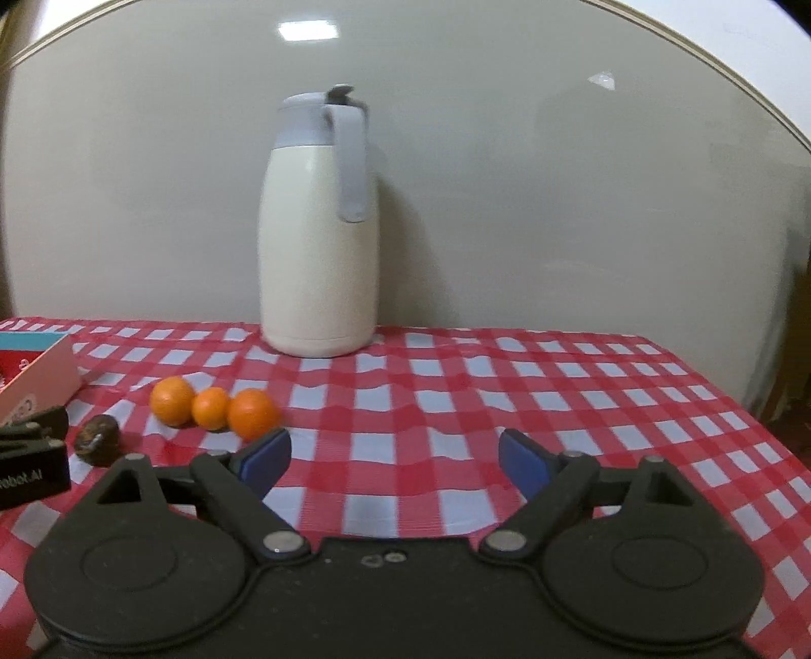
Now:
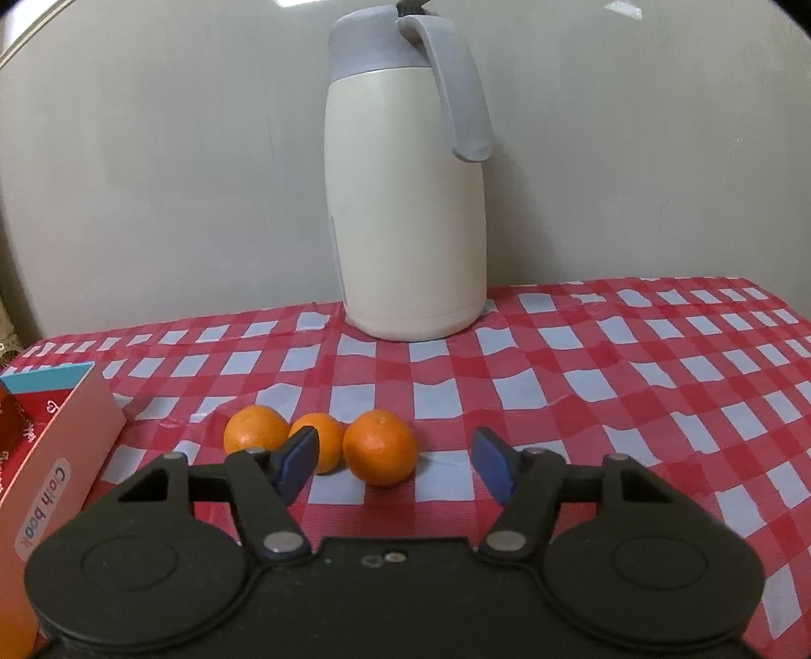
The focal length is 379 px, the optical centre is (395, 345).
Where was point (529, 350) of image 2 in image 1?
[395, 373]
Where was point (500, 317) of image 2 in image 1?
[382, 348]
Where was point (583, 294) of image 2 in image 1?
[464, 337]
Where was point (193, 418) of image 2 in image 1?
[132, 388]
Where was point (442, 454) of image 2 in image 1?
[301, 430]
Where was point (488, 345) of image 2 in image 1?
[362, 366]
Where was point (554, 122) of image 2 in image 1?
[461, 191]
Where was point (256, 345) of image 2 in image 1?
[190, 347]
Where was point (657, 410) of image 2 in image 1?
[486, 425]
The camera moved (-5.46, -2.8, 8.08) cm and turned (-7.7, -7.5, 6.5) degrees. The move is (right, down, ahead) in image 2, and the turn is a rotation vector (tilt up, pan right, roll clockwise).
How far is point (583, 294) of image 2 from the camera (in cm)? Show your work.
Same point in image 1: (464, 337)
Lens distortion: too large to triangulate
Depth: about 34.3 cm
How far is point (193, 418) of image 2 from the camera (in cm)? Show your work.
Same point in image 1: (132, 388)
Lens distortion: too large to triangulate
Depth: about 24.2 cm
